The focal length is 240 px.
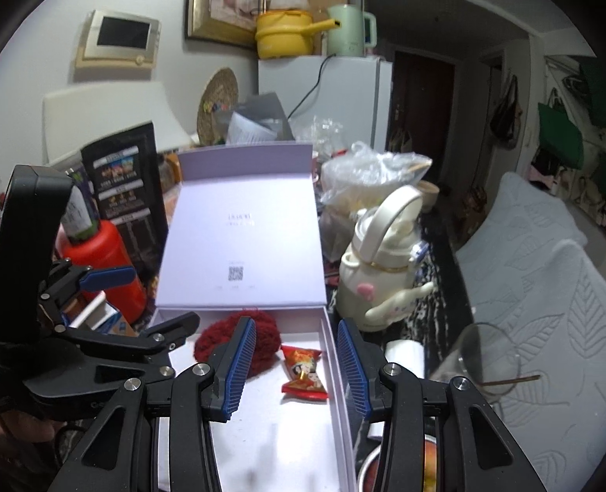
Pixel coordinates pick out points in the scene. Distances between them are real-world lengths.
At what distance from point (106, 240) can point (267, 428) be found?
305mm

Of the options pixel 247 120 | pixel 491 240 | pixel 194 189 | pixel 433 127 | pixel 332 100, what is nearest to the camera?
pixel 194 189

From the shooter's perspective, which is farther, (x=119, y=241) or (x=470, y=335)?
(x=119, y=241)

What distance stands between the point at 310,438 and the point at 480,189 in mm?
2476

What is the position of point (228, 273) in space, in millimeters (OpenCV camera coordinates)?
(-94, 34, 294)

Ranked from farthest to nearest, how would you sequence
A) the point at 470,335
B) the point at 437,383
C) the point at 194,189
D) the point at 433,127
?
the point at 433,127
the point at 194,189
the point at 470,335
the point at 437,383

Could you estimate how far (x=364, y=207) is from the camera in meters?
0.363

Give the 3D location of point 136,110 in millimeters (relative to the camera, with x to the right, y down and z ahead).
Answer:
(-386, -326, 397)

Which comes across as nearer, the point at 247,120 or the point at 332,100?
the point at 247,120

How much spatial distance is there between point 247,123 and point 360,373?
19.48 inches

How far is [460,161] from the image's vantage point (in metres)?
2.583

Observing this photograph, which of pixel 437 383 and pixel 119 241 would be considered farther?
pixel 119 241

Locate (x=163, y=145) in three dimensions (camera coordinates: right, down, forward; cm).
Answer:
(-30.3, -22.6, 43.2)

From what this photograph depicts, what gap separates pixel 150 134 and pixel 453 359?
47.5 cm

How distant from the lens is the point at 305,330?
1.003 ft

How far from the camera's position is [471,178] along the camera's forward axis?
2307 millimetres

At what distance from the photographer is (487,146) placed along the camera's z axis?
1894mm

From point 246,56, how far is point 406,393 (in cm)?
112.9

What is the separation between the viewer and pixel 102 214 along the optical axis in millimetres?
284

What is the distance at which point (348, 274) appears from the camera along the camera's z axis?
0.911 ft

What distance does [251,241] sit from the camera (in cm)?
31.8

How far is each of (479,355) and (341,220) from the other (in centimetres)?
28.8

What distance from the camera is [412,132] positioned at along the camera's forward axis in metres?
2.995
